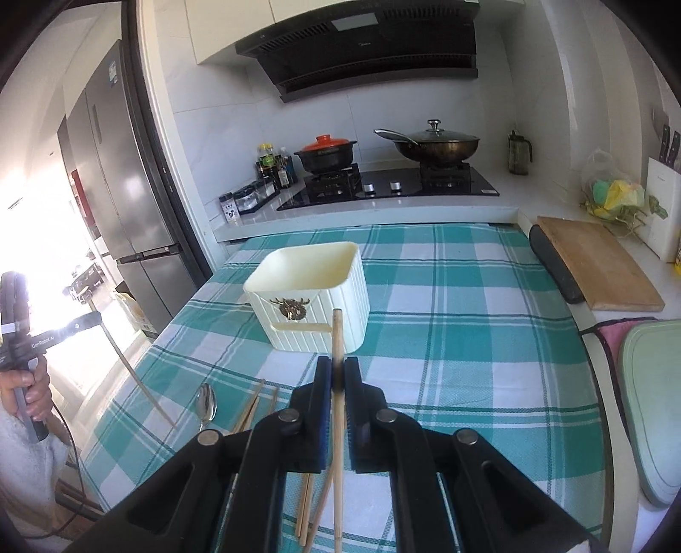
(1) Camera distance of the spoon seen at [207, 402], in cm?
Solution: Approximately 34.0 cm.
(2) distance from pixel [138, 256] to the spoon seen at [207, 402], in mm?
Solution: Best guess: 1197 mm.
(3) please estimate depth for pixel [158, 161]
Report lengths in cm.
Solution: 67.1 cm from the camera.
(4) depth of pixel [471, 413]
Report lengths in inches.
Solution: Looks like 10.4 in.
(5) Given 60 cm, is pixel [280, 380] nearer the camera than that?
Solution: yes
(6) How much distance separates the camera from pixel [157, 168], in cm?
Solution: Looks like 68.8 cm.
